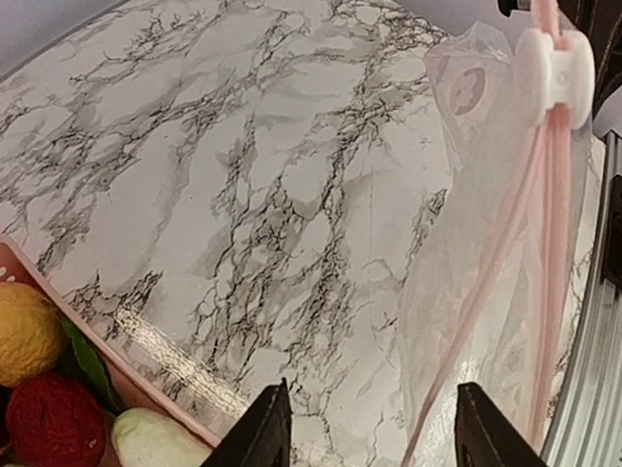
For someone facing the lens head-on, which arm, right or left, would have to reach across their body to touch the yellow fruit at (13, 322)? Left
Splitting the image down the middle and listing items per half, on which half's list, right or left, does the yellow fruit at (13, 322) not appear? Right
